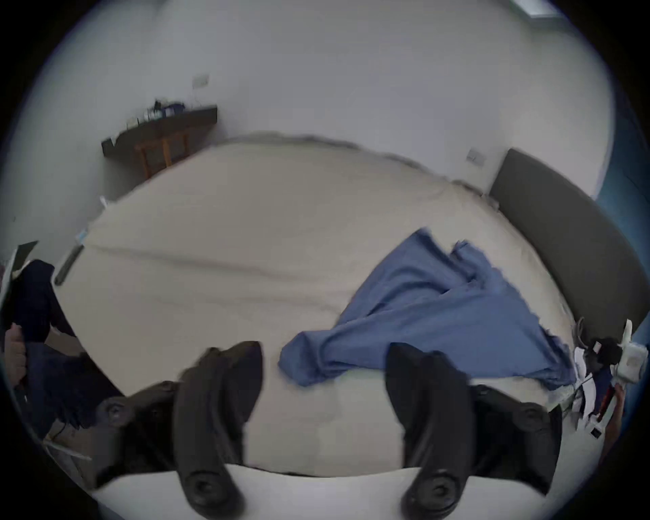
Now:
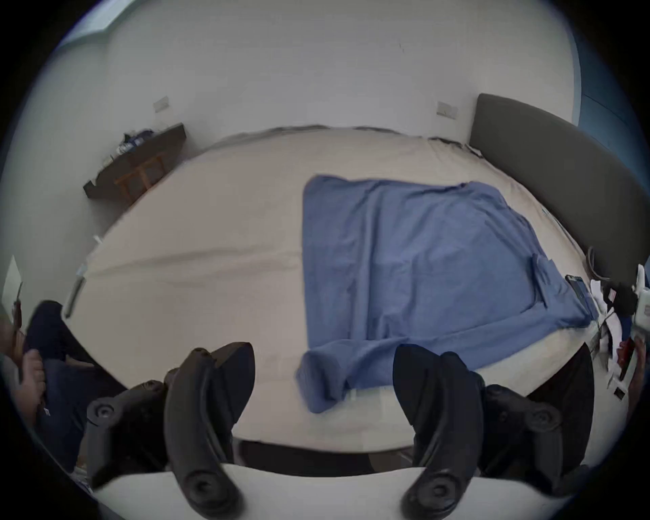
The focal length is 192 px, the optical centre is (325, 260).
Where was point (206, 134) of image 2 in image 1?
[240, 122]
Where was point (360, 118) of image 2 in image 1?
[392, 147]
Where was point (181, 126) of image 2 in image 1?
[215, 108]
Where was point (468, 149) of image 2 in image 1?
[487, 200]
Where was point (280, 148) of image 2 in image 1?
[312, 161]
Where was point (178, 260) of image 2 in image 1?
[198, 266]
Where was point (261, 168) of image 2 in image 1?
[293, 180]
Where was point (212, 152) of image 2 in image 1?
[241, 146]
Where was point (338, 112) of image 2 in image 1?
[372, 136]
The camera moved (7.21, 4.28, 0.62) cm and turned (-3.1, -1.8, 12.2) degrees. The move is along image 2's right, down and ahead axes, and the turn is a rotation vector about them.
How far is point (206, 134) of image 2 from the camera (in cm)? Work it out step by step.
Match in image 1: (240, 122)
Lens distortion: too large to triangulate
Depth ~ 110.2 cm
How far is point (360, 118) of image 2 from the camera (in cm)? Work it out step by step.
Match in image 1: (392, 147)
Lens distortion: too large to triangulate
Depth ~ 108.1 cm
